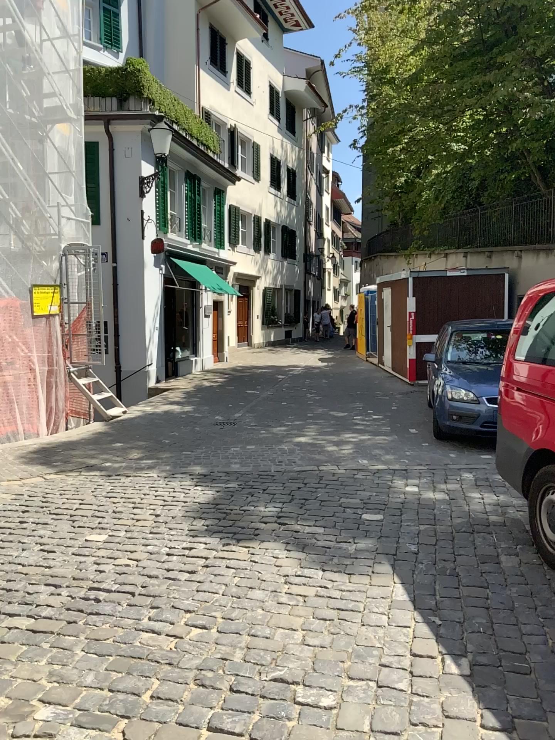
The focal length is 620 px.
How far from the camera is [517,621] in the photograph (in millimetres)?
3154

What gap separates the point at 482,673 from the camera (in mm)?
2680

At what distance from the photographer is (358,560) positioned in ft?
13.1

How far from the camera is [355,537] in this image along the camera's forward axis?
438cm

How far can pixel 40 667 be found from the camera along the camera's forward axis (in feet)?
8.76

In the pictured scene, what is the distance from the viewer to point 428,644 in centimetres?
291

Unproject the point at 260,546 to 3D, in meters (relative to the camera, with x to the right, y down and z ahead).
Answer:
(-0.13, 1.21, 4.20)

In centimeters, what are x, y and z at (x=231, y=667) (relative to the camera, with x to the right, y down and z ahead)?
(-21, 132, 272)

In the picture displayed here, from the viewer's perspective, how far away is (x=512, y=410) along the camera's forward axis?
175 inches

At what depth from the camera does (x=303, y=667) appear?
8.98 ft

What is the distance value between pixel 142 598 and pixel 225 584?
492 mm

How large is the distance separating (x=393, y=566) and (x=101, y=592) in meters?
1.76

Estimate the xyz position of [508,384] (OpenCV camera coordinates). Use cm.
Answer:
(169, 12, 454)

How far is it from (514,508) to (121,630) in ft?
10.7

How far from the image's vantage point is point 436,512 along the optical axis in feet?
15.9
